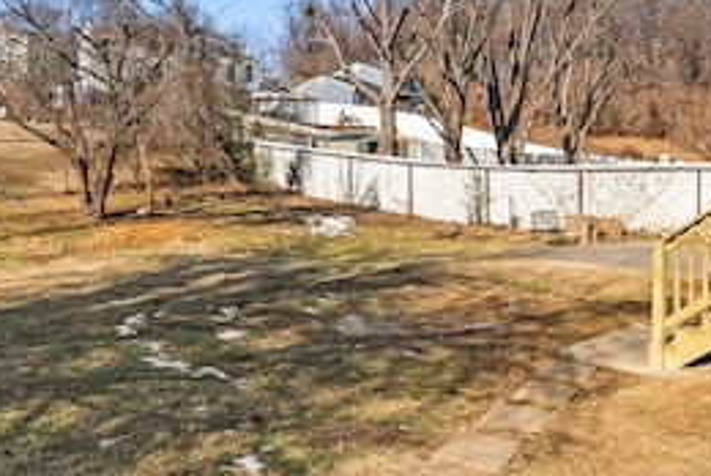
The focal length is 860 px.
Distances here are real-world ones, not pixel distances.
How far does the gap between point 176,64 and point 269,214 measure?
4443mm

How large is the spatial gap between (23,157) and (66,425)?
1876 centimetres

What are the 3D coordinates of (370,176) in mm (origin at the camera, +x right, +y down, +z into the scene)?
(274, -1301, 17749)

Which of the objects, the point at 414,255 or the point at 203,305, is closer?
the point at 203,305

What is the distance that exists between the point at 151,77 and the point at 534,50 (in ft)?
33.8

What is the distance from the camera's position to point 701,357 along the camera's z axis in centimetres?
642

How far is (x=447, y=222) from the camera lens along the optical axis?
51.8 ft

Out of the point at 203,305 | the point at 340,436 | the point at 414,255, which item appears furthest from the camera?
the point at 414,255

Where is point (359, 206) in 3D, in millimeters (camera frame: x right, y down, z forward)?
(48, -688, 17896)

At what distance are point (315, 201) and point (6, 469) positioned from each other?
1500cm

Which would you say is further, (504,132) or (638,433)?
(504,132)

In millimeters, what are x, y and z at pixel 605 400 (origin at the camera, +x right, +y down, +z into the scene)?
(1546, 997, 5635)

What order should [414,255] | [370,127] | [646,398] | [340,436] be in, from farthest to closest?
[370,127]
[414,255]
[646,398]
[340,436]

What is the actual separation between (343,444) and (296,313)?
11.3ft

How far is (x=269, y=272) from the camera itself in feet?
34.1

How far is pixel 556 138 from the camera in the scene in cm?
3567

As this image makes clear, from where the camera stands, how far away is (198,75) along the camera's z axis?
19955 mm

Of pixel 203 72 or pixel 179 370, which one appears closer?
pixel 179 370

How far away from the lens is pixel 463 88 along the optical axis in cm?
1969

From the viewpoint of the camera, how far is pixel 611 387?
19.5ft

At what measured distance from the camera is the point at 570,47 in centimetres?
2144

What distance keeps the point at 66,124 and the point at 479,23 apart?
1003 cm

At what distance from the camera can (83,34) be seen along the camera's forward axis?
14.2 m
